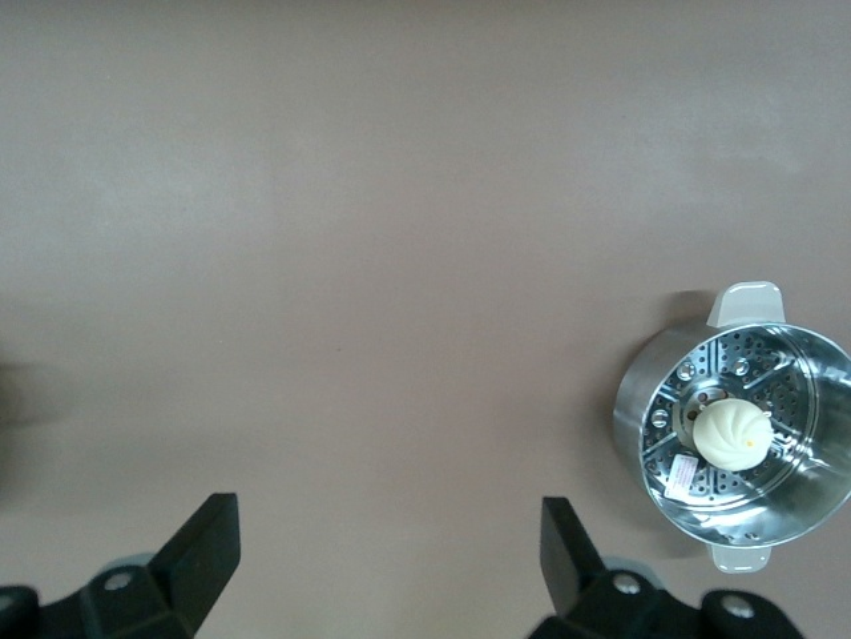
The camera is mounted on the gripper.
How far to the left or right of where the gripper is pointing is the perforated steel steamer at (638,439)? Tell me briefly.
0.229 metres to the right, approximately.

how far is the perforated steel steamer at (638,439) in front of gripper along the direction its pointing
Tell me briefly.
0.348 metres along the approach axis.

